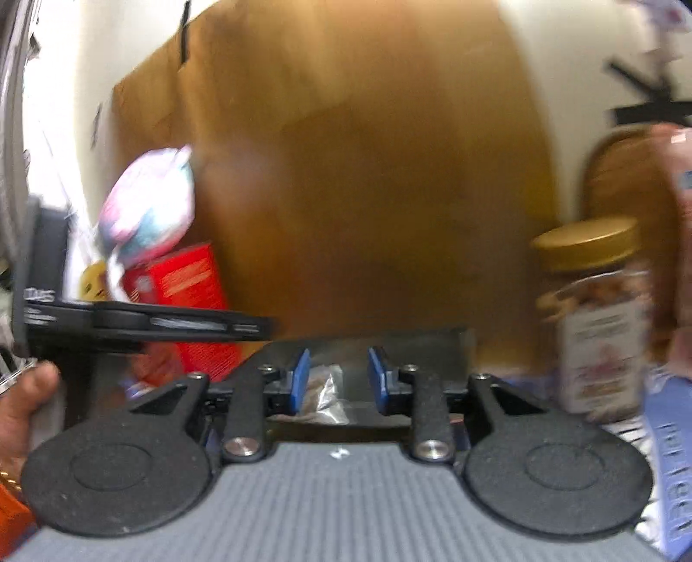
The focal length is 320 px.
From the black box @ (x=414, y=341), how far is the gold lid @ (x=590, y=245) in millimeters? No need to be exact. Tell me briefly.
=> Straight line: 169 millimeters.
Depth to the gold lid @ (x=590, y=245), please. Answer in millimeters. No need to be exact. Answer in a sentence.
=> The gold lid @ (x=590, y=245) sits about 176 millimeters away.
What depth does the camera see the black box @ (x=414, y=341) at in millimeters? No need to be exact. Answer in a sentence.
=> Its depth is about 276 millimeters.
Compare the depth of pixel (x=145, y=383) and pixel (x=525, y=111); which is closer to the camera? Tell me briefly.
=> Closer: pixel (x=525, y=111)
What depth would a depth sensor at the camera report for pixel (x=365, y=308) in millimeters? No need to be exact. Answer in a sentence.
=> I'd estimate 377 millimeters.
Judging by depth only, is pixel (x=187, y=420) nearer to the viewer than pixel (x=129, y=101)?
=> Yep
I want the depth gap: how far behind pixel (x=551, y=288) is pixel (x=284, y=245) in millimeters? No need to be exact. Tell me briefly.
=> 185 millimeters.
